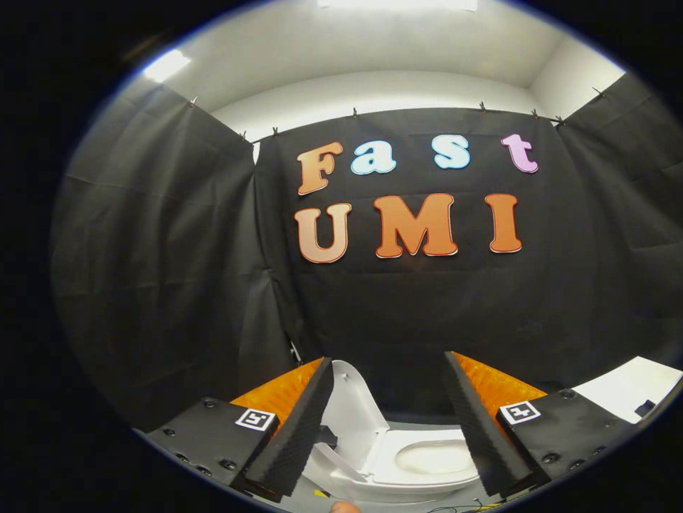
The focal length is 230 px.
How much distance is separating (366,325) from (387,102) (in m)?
1.71

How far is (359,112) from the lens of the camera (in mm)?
1375

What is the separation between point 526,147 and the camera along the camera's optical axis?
877 mm

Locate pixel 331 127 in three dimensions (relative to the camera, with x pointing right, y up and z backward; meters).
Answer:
(-0.117, 1.003, -1.364)

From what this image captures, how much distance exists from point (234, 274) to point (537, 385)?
1758 millimetres

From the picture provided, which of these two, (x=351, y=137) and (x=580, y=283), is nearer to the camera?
(x=580, y=283)

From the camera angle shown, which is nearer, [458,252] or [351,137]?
[458,252]

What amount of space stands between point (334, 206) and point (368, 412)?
106.8 cm

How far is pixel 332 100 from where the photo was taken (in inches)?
59.84

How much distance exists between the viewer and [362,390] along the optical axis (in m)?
0.60

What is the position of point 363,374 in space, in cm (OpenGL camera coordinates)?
(8.9, -71.9, -109.6)

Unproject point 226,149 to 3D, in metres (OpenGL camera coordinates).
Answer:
(-0.830, 0.832, -1.304)

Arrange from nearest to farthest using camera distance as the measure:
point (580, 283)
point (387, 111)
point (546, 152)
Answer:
point (580, 283) < point (546, 152) < point (387, 111)

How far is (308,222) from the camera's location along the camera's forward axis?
1.27m

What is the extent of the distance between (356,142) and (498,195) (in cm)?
87.3

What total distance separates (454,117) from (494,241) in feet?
3.07

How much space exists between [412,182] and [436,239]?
35.3 centimetres

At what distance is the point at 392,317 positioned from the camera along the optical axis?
3.356ft

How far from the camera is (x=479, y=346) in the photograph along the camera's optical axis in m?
0.85

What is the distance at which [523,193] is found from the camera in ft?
2.80

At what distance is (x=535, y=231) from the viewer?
0.81 m

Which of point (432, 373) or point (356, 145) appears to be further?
point (356, 145)

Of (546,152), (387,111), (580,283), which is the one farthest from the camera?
(387,111)
